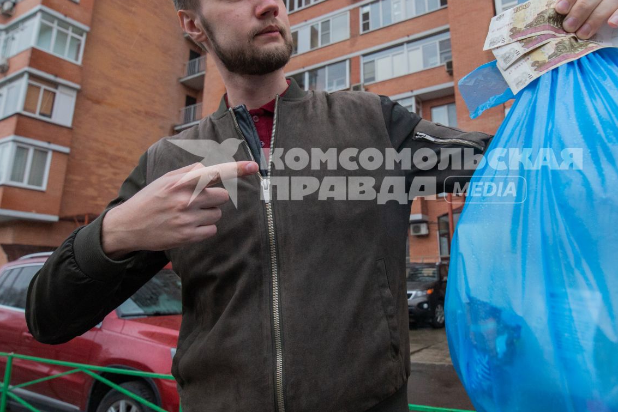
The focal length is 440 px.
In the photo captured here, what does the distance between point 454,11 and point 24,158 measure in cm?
1567

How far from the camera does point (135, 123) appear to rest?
21.0 m

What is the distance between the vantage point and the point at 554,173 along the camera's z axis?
0.83 metres

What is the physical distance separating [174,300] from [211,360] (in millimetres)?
3604

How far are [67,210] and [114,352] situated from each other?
53.1 ft

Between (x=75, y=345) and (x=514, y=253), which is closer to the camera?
(x=514, y=253)

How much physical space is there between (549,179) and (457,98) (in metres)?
13.7

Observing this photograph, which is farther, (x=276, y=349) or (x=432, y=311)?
(x=432, y=311)

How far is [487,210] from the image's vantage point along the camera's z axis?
0.95m

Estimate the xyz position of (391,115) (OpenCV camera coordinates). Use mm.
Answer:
(270, -289, 1355)

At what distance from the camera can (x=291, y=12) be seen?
19788 millimetres

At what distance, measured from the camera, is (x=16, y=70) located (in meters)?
17.6

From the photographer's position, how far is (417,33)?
52.3 ft

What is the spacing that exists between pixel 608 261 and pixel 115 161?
69.6ft

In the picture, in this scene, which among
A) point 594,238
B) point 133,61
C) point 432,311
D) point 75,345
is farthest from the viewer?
point 133,61

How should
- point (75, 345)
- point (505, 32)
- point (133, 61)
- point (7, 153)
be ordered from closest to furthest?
point (505, 32), point (75, 345), point (7, 153), point (133, 61)

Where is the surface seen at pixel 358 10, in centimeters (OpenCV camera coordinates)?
(216, -829, 1787)

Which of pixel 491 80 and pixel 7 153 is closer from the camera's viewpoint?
pixel 491 80

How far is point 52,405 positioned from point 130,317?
108cm

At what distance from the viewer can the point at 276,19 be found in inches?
53.0

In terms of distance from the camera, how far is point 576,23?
0.94m

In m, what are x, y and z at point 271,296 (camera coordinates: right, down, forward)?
(-0.08, 0.22, 1.15)

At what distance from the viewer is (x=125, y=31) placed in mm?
20648
